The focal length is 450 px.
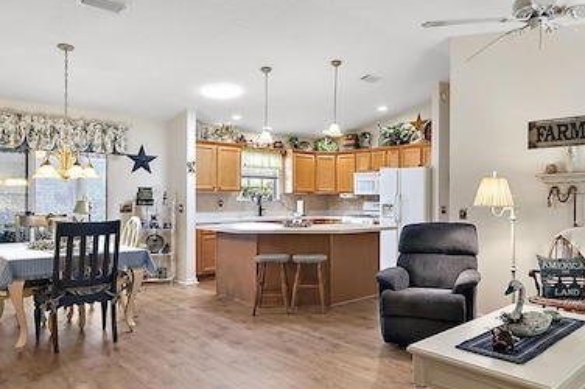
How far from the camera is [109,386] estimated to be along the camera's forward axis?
3239 millimetres

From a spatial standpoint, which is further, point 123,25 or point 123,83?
point 123,83

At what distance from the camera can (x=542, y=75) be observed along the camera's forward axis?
12.7ft

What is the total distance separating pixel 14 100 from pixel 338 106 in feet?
13.6

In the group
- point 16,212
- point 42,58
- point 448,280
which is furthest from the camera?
point 16,212

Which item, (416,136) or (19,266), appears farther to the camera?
(416,136)

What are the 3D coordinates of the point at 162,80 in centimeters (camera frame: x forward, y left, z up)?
(576, 150, 138)

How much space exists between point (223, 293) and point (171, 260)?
1467 millimetres

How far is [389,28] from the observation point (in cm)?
426

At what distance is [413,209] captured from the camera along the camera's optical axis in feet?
19.5

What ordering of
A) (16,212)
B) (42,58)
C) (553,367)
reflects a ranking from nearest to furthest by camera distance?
(553,367), (42,58), (16,212)

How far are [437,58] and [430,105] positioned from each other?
1.99 metres

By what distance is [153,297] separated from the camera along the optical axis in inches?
239

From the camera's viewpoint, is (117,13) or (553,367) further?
(117,13)

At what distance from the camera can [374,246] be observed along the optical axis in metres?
5.71

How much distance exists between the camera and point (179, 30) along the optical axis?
445cm

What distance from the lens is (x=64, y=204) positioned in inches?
262

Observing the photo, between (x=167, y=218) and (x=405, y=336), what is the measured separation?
4.70m

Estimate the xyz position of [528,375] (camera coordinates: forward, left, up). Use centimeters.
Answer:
(174, -98, -76)

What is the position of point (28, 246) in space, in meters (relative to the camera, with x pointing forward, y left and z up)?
(4.81, 2.43, -0.49)

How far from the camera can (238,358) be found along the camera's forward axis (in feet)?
12.0

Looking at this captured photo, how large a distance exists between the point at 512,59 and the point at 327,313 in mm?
3255

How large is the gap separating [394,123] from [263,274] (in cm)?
394
